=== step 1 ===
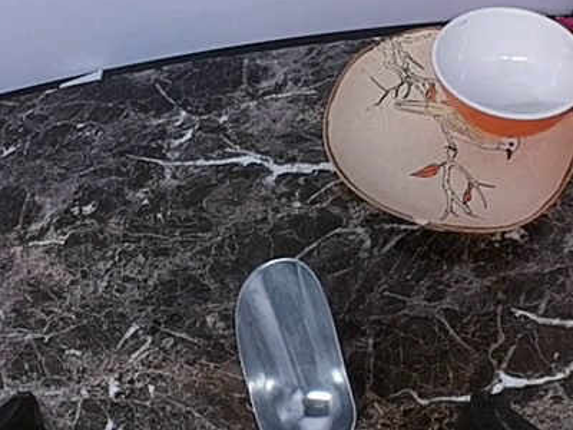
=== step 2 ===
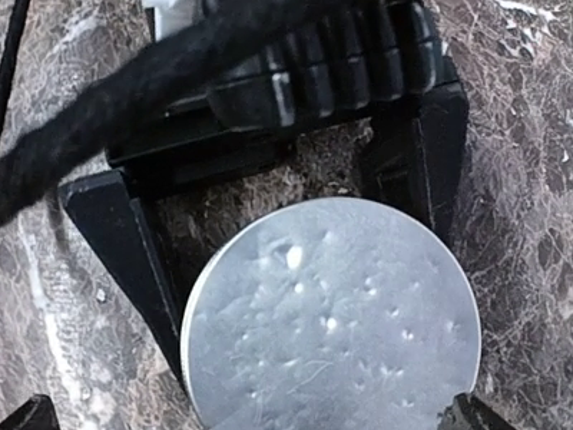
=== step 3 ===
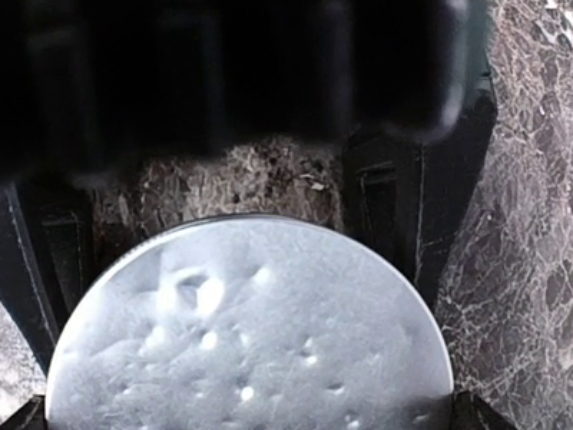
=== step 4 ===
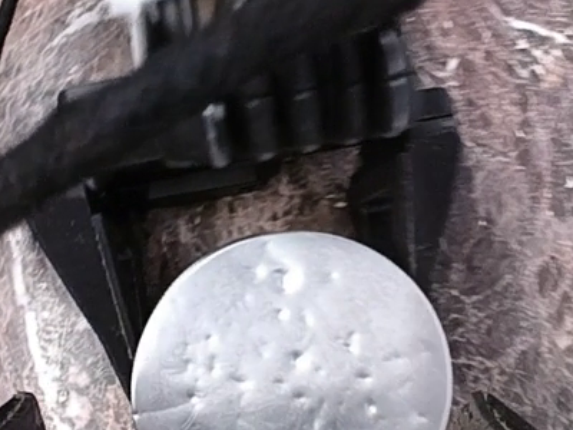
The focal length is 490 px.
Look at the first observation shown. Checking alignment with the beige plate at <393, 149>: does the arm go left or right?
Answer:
right
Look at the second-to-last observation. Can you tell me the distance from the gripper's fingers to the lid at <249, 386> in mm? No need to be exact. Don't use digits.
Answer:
seventeen millimetres
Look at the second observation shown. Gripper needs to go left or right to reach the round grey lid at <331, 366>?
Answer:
right
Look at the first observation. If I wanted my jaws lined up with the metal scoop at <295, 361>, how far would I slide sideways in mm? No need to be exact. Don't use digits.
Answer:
right by twenty-five millimetres
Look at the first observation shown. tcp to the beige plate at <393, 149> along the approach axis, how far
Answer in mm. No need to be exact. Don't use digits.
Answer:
two hundred seventy-two millimetres
